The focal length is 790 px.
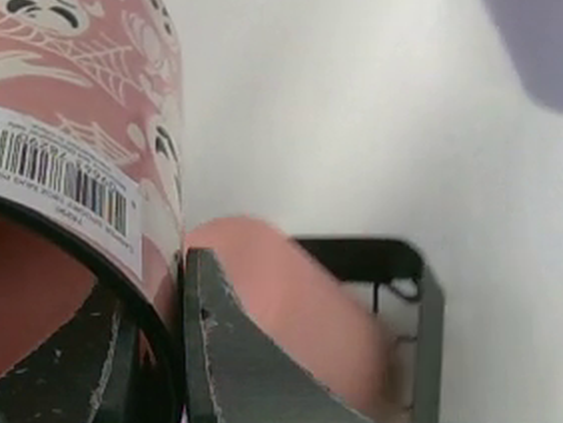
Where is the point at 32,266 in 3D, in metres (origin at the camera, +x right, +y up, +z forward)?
(-0.054, -0.012, 0.166)

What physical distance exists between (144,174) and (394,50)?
43.6 cm

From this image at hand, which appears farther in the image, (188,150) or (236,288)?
(188,150)

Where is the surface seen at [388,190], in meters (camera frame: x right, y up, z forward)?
(0.063, 0.013, 0.484)

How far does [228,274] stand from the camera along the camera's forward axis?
31.2 cm

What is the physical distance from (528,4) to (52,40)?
0.299 meters

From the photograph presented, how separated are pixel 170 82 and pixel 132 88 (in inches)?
0.90

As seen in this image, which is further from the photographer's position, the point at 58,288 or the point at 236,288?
the point at 236,288

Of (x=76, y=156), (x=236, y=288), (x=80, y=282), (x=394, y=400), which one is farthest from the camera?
(x=394, y=400)

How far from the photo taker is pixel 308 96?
539 mm

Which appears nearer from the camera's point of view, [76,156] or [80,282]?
[76,156]

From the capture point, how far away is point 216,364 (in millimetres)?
92

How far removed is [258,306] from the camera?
302mm

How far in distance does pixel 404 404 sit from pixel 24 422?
34.5 centimetres

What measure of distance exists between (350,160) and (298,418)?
430 mm

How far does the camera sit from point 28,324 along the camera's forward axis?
160mm

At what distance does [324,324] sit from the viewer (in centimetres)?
32.6

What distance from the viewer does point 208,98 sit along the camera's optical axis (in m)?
0.571

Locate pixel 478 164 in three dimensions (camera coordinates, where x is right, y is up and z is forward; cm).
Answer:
(11.3, 2.8, 47.1)

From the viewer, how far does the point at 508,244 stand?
442 millimetres

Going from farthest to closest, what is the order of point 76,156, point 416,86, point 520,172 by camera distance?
point 416,86 → point 520,172 → point 76,156

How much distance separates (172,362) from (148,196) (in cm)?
3.1

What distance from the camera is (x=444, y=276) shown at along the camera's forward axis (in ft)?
1.466
